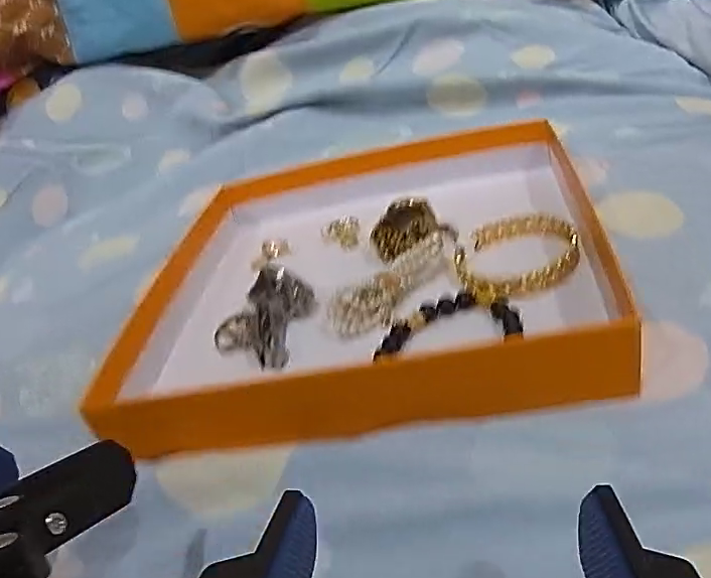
Comparing the surface at [705, 150] and the surface at [39, 305], the smaller distance from the camera belongs to the surface at [705, 150].
From the camera's viewpoint, the farther of the surface at [234, 502] and the surface at [69, 448] is the surface at [69, 448].
Looking through the camera, the surface at [89, 87] is about 0.611 metres away.
Going straight from the surface at [705, 150] to the surface at [413, 26] covers 0.295 metres.
Measured from the camera, the surface at [75, 224] is 0.525 metres away.
The depth of the surface at [413, 26] is 0.525 metres.
Between the surface at [39, 305] and the surface at [75, 224], the distance is 0.146 metres.
